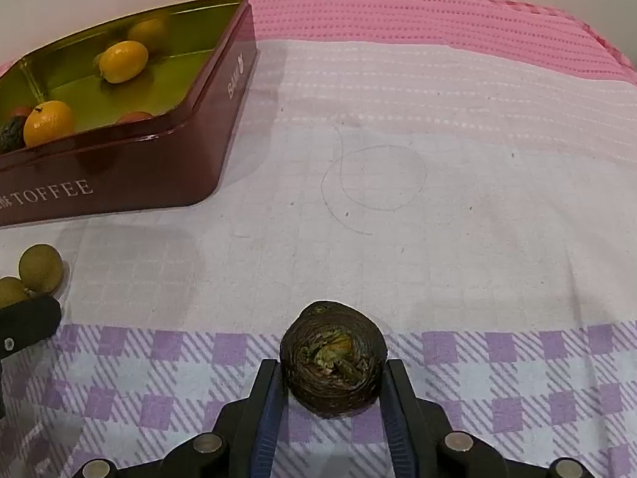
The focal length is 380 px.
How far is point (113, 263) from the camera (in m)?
0.154
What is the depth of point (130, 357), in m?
0.130
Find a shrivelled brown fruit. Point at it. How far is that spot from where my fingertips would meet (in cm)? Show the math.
Where the fingertips would meet: at (332, 379), depth ≈ 12.9 cm
Shrivelled brown fruit: at (331, 352), depth ≈ 11.2 cm
Forward = object depth - fingertip depth = 11.2 - 12.9 = -1.7 cm
Right of the fingertips ≈ -0.1 cm
Down from the fingertips ≈ -1.3 cm
Total distance = sqrt(forward^2 + right^2 + down^2) = sqrt((-1.7)^2 + (-0.1)^2 + (-1.3)^2) = 2.1 cm
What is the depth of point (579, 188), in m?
0.176
